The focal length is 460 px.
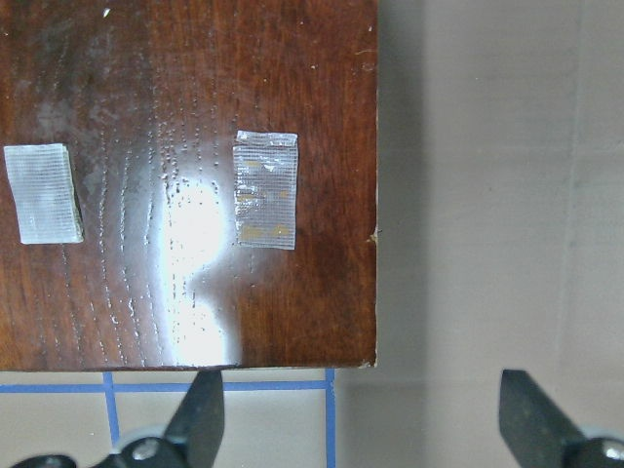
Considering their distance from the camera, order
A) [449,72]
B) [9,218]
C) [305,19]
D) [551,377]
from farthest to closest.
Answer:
[551,377] → [449,72] → [9,218] → [305,19]

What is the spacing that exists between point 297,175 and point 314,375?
0.30m

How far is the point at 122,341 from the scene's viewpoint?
9.81 inches

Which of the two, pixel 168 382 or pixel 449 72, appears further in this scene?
pixel 168 382

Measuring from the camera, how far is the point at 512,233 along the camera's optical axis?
43.6 centimetres

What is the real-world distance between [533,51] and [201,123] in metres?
0.32

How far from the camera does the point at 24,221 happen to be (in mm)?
235

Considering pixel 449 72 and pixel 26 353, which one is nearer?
pixel 26 353

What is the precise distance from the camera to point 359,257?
0.24 metres

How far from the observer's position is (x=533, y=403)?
11.9cm

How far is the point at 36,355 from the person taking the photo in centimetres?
25.1

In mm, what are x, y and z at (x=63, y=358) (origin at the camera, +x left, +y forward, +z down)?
(142, 252, 69)

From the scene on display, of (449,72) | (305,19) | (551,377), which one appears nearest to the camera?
(305,19)

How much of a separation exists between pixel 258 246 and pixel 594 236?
355 mm

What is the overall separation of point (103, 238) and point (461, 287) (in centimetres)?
33.3

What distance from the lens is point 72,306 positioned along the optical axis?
9.64 inches

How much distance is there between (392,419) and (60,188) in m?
0.39

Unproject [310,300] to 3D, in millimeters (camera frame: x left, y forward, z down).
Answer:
(5, 242, 36)

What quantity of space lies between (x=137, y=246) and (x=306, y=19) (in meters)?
0.14

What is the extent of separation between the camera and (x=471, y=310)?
17.89 inches

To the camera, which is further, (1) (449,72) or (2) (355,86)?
(1) (449,72)

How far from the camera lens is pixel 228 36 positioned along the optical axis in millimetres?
217

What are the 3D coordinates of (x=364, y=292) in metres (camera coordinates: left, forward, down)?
(-0.023, 0.240, 0.031)
